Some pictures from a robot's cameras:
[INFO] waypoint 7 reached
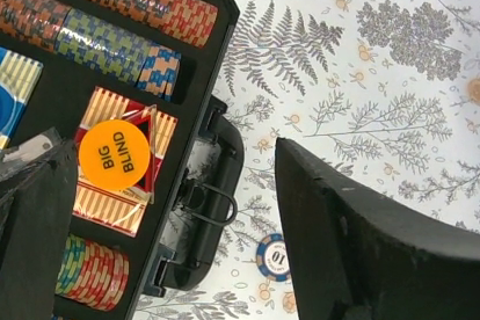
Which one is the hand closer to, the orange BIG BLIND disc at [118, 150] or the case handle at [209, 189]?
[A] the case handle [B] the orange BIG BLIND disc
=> B
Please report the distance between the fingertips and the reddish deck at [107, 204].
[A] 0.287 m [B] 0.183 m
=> B
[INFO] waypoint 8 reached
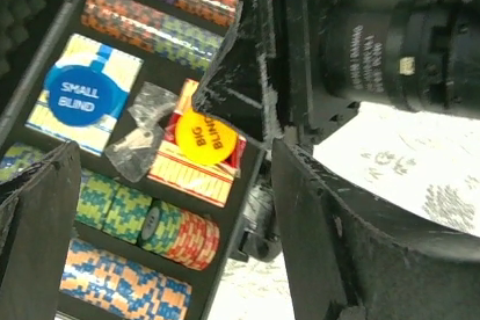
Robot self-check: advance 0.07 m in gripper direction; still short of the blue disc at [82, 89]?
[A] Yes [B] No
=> A
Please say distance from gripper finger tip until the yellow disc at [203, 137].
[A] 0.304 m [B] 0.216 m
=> B
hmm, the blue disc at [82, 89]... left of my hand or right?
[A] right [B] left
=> B
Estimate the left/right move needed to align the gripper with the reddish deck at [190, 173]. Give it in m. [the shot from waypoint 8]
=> 0.010 m to the right.
